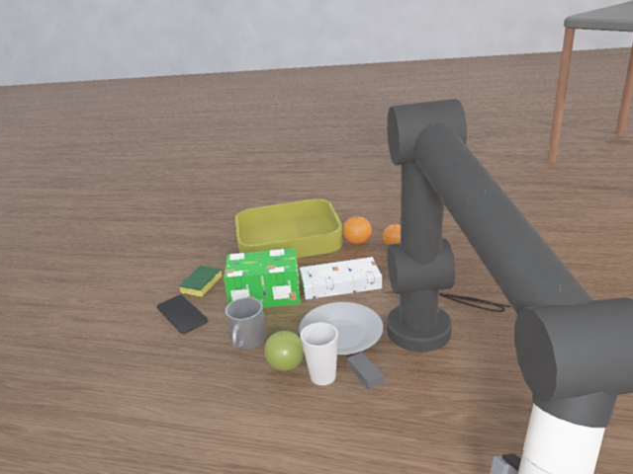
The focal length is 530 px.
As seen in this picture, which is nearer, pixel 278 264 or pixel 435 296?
pixel 435 296

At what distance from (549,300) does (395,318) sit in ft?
1.765

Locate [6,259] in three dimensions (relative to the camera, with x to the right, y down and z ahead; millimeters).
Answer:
(-946, 68, 1549)

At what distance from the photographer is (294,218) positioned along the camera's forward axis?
1.630 metres

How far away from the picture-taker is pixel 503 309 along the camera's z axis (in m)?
1.163

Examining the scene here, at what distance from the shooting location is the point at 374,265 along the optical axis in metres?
1.297

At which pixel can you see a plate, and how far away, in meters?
(349, 325), 1.150 meters

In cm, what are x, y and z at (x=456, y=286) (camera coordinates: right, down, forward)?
(32.5, 11.6, 125.6)

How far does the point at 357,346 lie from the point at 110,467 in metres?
0.511

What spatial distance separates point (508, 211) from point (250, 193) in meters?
1.252

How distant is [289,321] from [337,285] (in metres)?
0.149

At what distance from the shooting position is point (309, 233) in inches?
60.51

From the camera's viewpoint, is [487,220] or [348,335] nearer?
[487,220]

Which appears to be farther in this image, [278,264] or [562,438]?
[278,264]

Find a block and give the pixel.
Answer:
[365, 370]

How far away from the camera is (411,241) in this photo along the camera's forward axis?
975 millimetres

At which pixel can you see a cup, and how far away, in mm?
[320, 355], 957 mm

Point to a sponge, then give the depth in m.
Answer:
[200, 280], 1.314 m

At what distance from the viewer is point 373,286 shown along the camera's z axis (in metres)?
1.265

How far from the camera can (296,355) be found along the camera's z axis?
3.323 feet

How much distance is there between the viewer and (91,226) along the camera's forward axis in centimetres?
170.5
